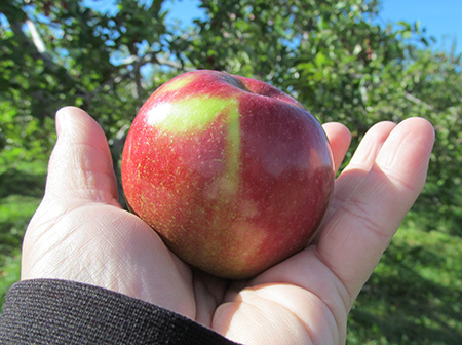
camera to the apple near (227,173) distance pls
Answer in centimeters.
19.8

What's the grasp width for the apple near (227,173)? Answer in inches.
3.0

